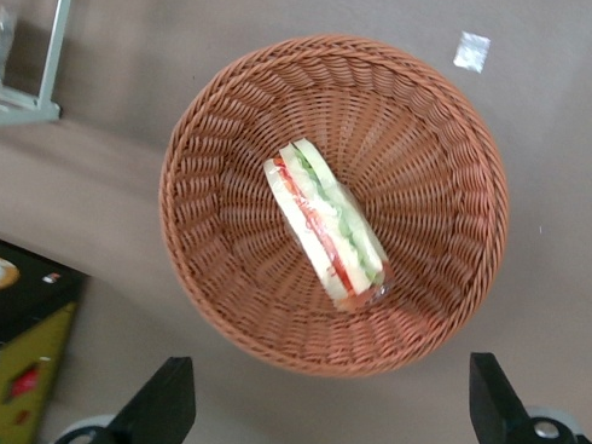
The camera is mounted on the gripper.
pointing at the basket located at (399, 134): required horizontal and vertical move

Right 5cm, up 6cm.

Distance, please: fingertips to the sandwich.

Approx. 18cm.

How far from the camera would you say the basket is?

Approx. 42cm.

